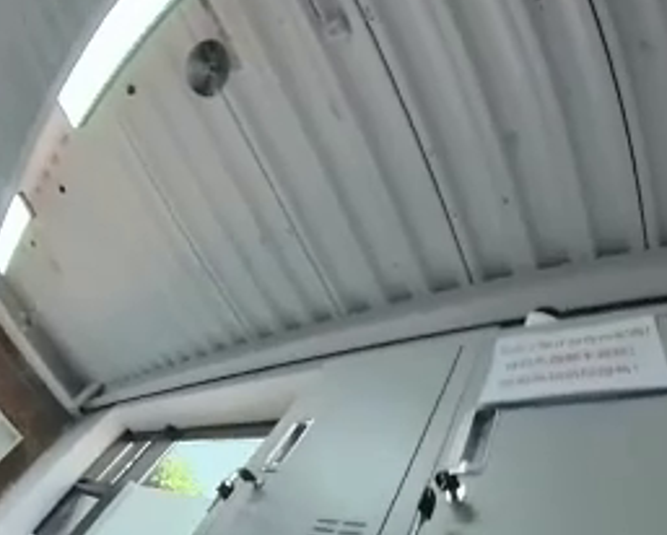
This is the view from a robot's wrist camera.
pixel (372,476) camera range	1.2 ft
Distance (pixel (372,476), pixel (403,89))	4.7 ft
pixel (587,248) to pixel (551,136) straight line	1.4 ft
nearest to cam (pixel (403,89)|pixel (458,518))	Pixel (458,518)
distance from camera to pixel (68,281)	10.8 ft
